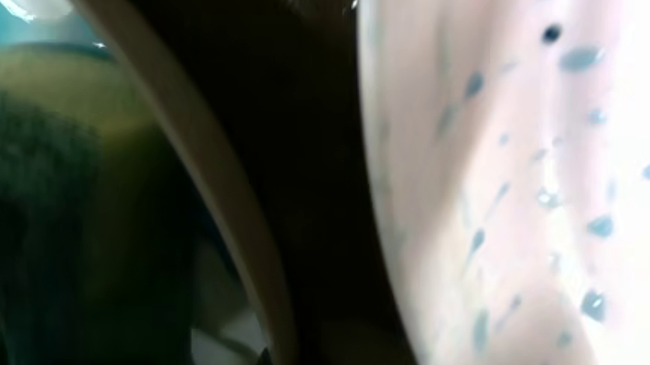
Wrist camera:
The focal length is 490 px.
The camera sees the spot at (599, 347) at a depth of 5.8 centimetres.
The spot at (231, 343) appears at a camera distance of 9.7 centimetres.
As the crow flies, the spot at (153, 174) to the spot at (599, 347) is 6.4 centimetres.
